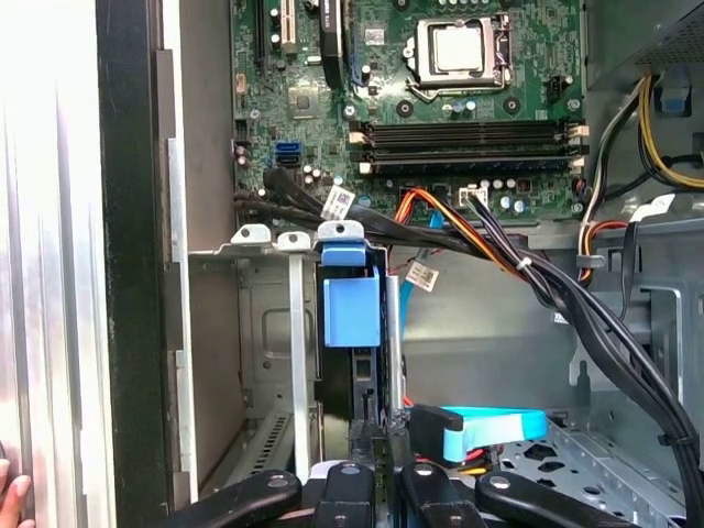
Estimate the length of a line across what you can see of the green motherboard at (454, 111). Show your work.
Real size: about 24.4 cm
Opposite edges: (234, 111), (581, 111)
Size in the image = 581 - 234 = 347 px
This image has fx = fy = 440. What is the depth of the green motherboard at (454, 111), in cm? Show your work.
Depth = focal length * real size / size in the image = 440 * 24.4 / 347 = 30.9 cm
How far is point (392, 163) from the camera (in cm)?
28.4
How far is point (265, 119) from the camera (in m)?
0.30
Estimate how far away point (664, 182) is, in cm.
27.6
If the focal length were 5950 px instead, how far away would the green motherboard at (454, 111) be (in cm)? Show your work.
Depth = focal length * real size / size in the image = 5950 * 24.4 / 347 = 418.4 cm
